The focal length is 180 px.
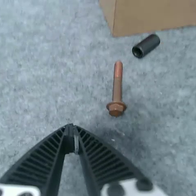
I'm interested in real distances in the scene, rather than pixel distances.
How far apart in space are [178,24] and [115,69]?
0.122m

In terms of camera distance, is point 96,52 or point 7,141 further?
point 96,52

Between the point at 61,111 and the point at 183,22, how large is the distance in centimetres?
20.9

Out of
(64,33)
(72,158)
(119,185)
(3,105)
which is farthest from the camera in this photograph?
(64,33)

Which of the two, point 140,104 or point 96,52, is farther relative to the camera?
point 96,52

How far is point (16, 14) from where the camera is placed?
0.293 m

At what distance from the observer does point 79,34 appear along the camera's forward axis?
0.269m

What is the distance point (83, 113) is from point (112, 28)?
0.420ft

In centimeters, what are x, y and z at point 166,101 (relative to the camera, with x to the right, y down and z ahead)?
(7.5, 0.3, 21.1)

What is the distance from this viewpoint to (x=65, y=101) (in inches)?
8.21

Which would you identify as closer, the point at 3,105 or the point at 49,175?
the point at 49,175

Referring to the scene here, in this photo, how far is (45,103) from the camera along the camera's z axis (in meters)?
0.207

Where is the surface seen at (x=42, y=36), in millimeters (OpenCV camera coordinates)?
(-82, -91, 266)

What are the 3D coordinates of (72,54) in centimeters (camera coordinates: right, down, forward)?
(-3.5, -6.0, 24.8)

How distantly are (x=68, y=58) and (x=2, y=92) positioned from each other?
94 millimetres

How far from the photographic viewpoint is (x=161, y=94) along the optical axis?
215mm

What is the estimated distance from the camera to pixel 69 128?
0.386ft

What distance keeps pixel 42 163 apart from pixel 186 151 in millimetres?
149

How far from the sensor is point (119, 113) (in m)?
0.191

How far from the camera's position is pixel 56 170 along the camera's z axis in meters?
0.090

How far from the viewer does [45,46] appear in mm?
256

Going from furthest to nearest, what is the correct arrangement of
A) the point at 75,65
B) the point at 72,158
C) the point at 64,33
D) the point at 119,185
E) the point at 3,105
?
the point at 64,33 → the point at 75,65 → the point at 3,105 → the point at 72,158 → the point at 119,185

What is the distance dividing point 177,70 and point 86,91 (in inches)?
4.53
